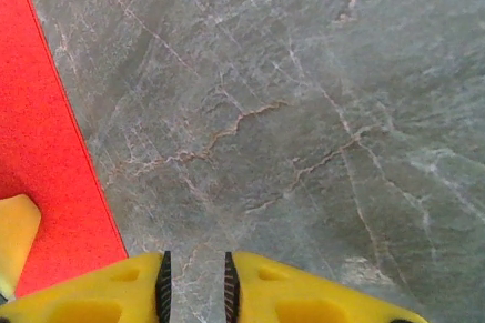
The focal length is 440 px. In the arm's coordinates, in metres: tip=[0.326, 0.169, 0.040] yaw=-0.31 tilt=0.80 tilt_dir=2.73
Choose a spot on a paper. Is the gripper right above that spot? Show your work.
Paper: at (16, 124)
Going straight down, the gripper lands at: (265, 226)
Error right in the image ≈ -0.125 m
Error up in the image ≈ -0.009 m, ignoring height (the point only appears above the landing spot because of the viewpoint)
Image right, in the arm's axes = (cos(yaw), sin(yaw)) = (cos(-0.31), sin(-0.31)) = (0.952, -0.305)
Image up, in the arm's axes = (-sin(yaw), cos(yaw)) = (0.305, 0.952)
Move = error right × image right + error up × image up = -0.125 × (0.952, -0.305) + (-0.009) × (0.305, 0.952) = (-0.122, 0.030) m
Target = tip + move = (0.326, 0.169) + (-0.122, 0.030) = (0.204, 0.199) m
Length of the move = √((-0.122)² + 0.030²) = 0.126 m
Lined up (within 0.02 m)? 0.126 ≥ 0.02, so no
